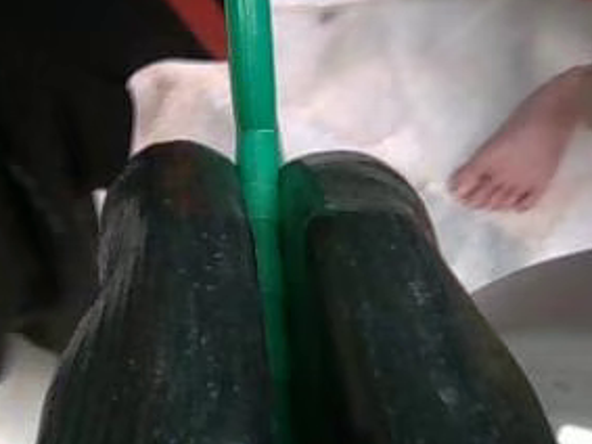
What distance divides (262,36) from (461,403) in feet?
0.169

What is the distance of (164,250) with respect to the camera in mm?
70

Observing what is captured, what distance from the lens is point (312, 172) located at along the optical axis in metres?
0.086

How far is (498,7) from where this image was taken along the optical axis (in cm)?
107.7

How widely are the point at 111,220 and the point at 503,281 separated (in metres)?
0.393

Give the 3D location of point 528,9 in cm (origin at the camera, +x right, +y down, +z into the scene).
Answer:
(29.2, -27.0, 108.5)

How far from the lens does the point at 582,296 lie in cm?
39.8

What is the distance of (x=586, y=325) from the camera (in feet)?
1.275

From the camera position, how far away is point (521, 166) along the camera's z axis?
0.932 m

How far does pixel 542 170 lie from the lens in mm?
937

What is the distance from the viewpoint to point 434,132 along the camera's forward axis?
38.43 inches

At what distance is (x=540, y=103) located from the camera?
0.947 meters

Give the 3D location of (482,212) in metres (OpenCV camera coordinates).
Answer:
(0.198, -0.012, 0.946)

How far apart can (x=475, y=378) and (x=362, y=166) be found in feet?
0.099

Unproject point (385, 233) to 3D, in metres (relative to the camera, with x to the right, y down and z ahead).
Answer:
(0.007, 0.001, 0.072)

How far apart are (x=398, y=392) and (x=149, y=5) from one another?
245mm

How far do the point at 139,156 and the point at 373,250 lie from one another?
0.103 feet
